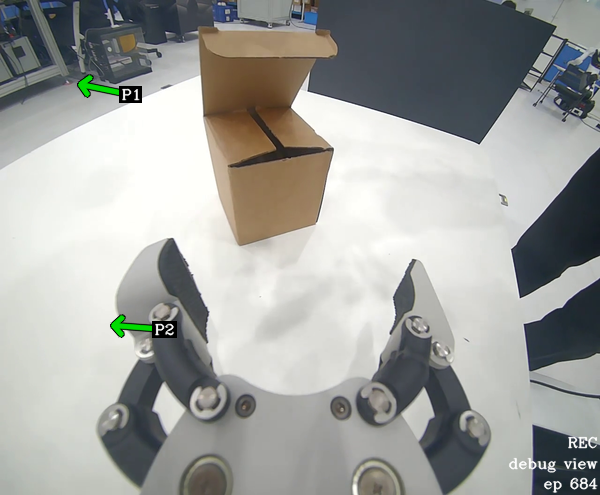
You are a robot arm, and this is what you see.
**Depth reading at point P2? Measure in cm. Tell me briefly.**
Roughly 15.6 centimetres from the viewpoint.

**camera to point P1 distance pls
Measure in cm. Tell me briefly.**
206.6 centimetres.

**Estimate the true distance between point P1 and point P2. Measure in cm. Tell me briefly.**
approx 330.0 centimetres

